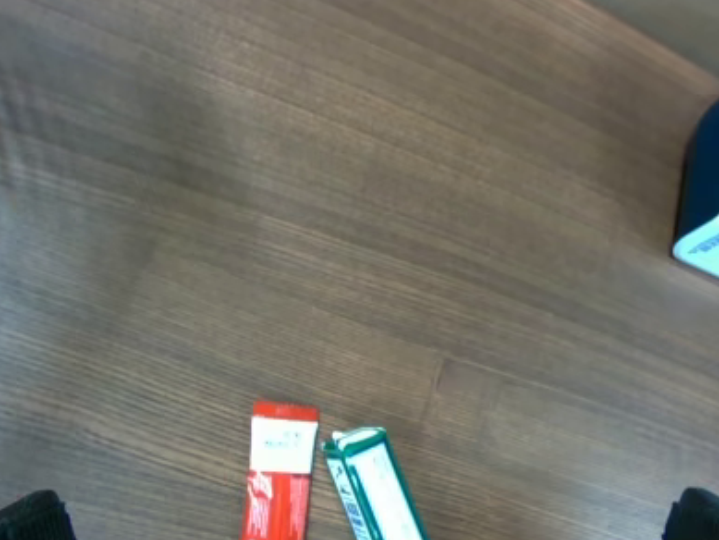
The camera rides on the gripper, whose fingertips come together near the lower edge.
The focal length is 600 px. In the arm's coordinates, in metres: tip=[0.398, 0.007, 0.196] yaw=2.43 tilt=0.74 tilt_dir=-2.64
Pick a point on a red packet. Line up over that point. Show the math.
Red packet: at (280, 454)
Spot straight below the gripper: (240, 472)
Error right in the picture ≈ 0.018 m
Error up in the picture ≈ 0.009 m
Picture right, in the arm's axes = (cos(yaw), sin(yaw)) = (cos(2.43), sin(2.43)) = (-0.757, 0.653)
Picture up, in the arm's axes = (-sin(yaw), cos(yaw)) = (-0.653, -0.757)
Move = error right · picture right + error up · picture up = 0.018 · (-0.757, 0.653) + 0.009 · (-0.653, -0.757) = (-0.020, 0.005) m
New position = tip + move = (0.398, 0.007) + (-0.020, 0.005) = (0.378, 0.012) m
Distance to move = √((-0.020)² + 0.005²) = 0.021 m
Lined up already (within 0.02 m)? 0.021 ≥ 0.02, so no
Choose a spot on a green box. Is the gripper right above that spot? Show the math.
Green box: at (361, 459)
Spot straight below the gripper: (240, 472)
Error right in the picture ≈ 0.051 m
Error up in the picture ≈ 0.007 m
Picture right, in the arm's axes = (cos(yaw), sin(yaw)) = (cos(2.43), sin(2.43)) = (-0.757, 0.653)
Picture up, in the arm's axes = (-sin(yaw), cos(yaw)) = (-0.653, -0.757)
Move = error right · picture right + error up · picture up = 0.051 · (-0.757, 0.653) + 0.007 · (-0.653, -0.757) = (-0.043, 0.028) m
New position = tip + move = (0.398, 0.007) + (-0.043, 0.028) = (0.355, 0.035) m
Distance to move = √((-0.043)² + 0.028²) = 0.051 m
Lined up (within 0.02 m)? 0.051 ≥ 0.02, so no
